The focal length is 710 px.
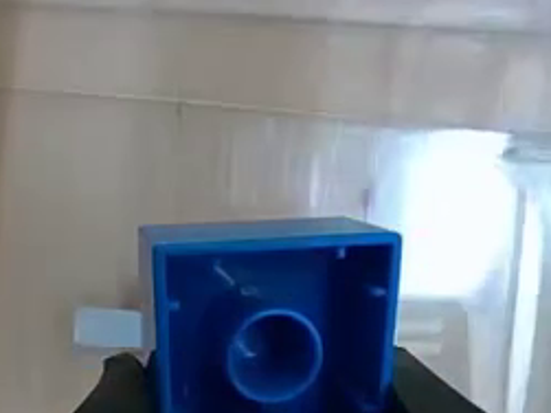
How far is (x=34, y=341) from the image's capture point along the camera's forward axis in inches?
6.31

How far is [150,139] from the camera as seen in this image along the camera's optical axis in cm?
16.4

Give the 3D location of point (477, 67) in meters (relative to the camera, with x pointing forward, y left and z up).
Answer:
(0.168, -0.043, 0.030)

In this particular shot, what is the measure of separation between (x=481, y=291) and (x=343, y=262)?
87mm

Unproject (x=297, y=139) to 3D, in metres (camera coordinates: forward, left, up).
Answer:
(0.166, -0.004, 0.015)

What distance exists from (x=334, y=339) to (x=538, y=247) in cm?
9.3

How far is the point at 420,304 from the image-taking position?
16.5cm

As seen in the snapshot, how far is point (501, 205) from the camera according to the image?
167mm

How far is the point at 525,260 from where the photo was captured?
0.166m

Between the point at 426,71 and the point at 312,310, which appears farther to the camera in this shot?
the point at 426,71

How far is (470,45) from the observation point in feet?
0.553

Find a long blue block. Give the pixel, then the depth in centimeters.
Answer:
(273,411), 8.6 centimeters

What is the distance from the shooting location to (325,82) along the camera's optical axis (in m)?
0.167

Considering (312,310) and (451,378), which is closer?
(312,310)

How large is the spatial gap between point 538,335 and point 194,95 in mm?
94

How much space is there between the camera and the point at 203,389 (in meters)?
0.085

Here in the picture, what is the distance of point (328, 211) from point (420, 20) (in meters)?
0.047
